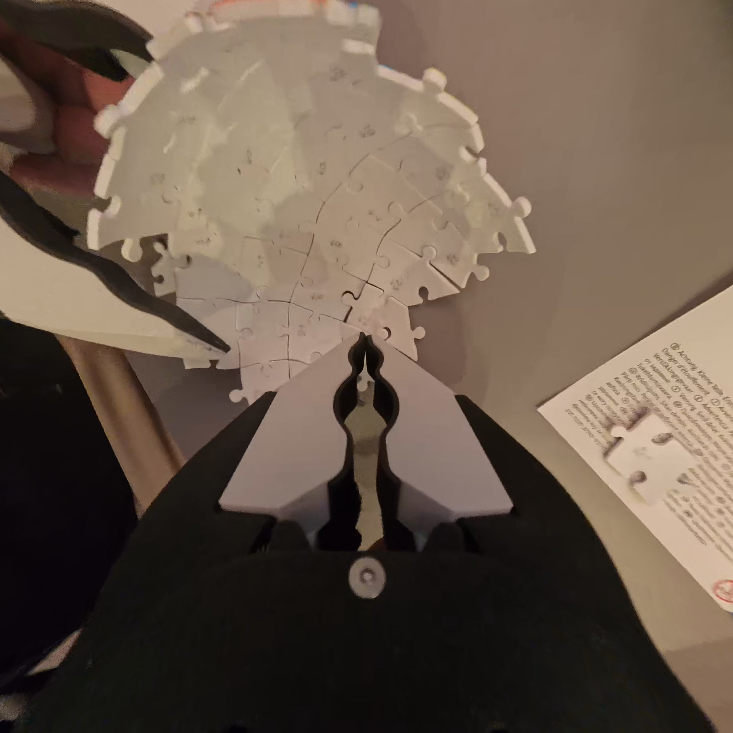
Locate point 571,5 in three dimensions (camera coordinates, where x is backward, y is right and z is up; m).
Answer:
(-0.107, 0.071, 0.125)

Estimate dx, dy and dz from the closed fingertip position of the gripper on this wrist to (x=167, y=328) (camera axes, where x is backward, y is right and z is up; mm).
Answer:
(56, -63, -3)

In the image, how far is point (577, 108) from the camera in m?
0.113

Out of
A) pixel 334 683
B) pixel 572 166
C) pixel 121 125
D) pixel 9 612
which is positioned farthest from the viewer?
pixel 9 612

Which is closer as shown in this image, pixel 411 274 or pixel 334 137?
pixel 334 137

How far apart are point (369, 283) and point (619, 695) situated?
0.440 feet

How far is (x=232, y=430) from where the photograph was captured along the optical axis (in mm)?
82

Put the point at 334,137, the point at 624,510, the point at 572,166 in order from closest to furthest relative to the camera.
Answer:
the point at 334,137
the point at 572,166
the point at 624,510

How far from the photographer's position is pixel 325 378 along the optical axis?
0.336 ft

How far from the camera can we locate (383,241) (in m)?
0.127

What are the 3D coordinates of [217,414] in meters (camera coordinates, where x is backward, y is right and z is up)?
(-0.201, -0.097, -0.031)

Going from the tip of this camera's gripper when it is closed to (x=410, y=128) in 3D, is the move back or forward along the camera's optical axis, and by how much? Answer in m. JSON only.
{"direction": "back", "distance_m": 0.072}

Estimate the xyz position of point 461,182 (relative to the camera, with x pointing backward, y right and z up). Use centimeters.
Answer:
(-9.2, 2.8, 5.5)

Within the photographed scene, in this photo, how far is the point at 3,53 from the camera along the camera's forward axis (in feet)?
0.310

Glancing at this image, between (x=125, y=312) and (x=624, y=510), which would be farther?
(x=624, y=510)

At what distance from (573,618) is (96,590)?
0.333 m

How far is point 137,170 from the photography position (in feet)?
0.254

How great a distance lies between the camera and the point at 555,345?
0.436ft

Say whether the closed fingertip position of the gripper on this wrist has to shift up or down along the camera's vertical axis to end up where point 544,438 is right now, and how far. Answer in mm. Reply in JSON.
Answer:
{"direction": "down", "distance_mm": 48}

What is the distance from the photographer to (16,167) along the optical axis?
12.1 centimetres

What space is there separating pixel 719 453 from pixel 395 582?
15.5 cm

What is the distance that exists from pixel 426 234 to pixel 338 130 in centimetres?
4.8

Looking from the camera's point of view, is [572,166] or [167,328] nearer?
[167,328]

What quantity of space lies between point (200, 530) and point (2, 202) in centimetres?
9.7

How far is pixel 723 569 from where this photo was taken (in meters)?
0.132

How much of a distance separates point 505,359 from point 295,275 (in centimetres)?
10.2

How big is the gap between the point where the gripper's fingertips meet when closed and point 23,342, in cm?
23.4
